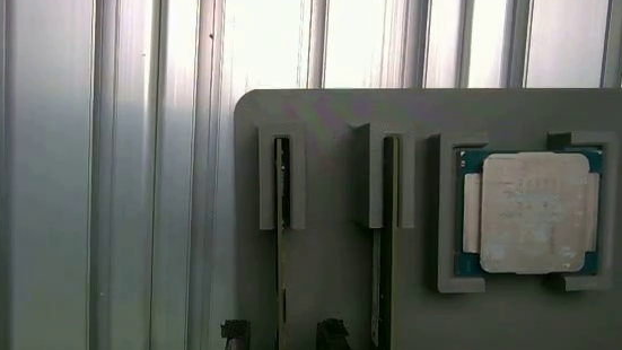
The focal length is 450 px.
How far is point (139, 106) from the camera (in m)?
0.173
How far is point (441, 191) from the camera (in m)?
0.157
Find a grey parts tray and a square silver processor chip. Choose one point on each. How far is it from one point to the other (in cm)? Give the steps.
Grey parts tray: at (542, 340), depth ≈ 17.3 cm
Square silver processor chip: at (532, 190), depth ≈ 15.5 cm
Gap in the image plane ≈ 6.0 cm
Depth gap = 17.3 - 15.5 = 1.8 cm
Straight-line distance = √(gap in the image plane² + depth gap²) = √(6.0² + 1.8²) = 6.3 cm
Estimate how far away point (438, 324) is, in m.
0.171
